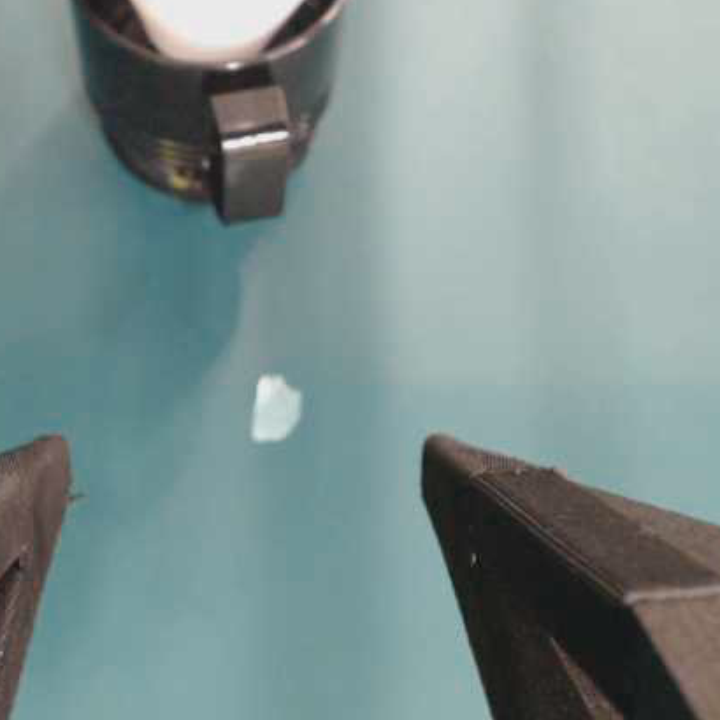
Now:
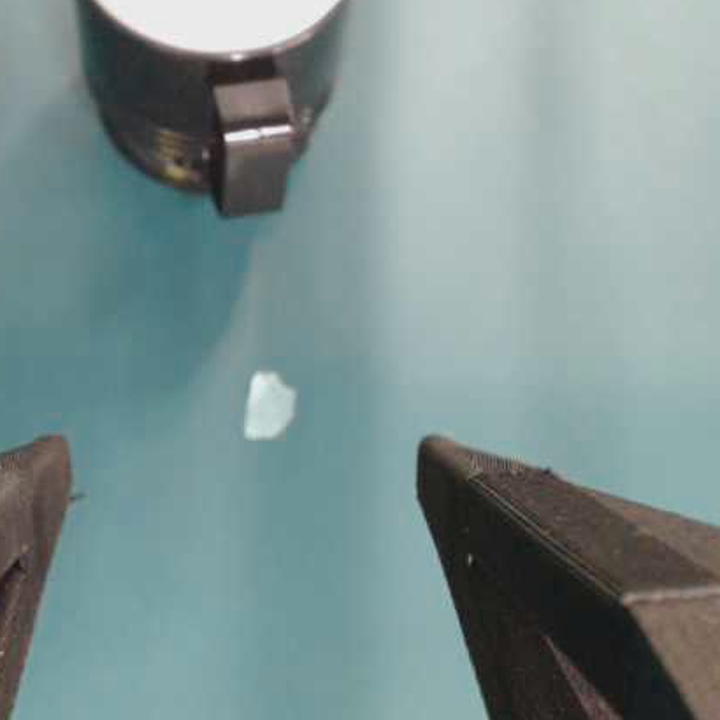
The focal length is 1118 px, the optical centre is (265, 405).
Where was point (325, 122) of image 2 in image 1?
[324, 125]
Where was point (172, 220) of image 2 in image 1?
[176, 228]
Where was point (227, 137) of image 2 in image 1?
[225, 145]
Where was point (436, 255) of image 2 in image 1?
[437, 257]
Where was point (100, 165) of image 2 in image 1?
[104, 176]
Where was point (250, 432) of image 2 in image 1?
[256, 435]
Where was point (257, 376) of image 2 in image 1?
[263, 379]
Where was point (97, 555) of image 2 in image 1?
[107, 559]
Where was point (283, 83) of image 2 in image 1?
[279, 90]
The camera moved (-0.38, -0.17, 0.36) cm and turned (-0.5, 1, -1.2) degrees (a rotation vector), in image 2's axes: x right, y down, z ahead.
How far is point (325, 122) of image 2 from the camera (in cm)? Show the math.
Match in image 1: (324, 125)
Lens distortion: small
Without the rotation = (324, 125) rotated by (0.5, -1, 1.2) degrees = (311, 116)
Shift in x = 311 - 325 = -14 px
Pixels from centre = 311 - 265 = 46 px
Depth = (focal length * move right - pixels from centre * move ahead) / shift = (1118 * (-0.38) - 46 * 0.36) / (-14) = (-424.84 - 16.56) / (-14) = -441.4 / (-14) = 31.5 cm
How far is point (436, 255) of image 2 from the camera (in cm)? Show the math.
Match in image 1: (437, 257)
Lens distortion: small
Without the rotation = (437, 257) rotated by (0.5, -1, 1.2) degrees = (420, 251)
Shift in x = 420 - 436 = -16 px
Pixels from centre = 420 - 265 = 155 px
Depth = (focal length * move right - pixels from centre * move ahead) / shift = (1118 * (-0.38) - 155 * 0.36) / (-16) = (-424.84 - 55.8) / (-16) = -480.64 / (-16) = 30.0 cm
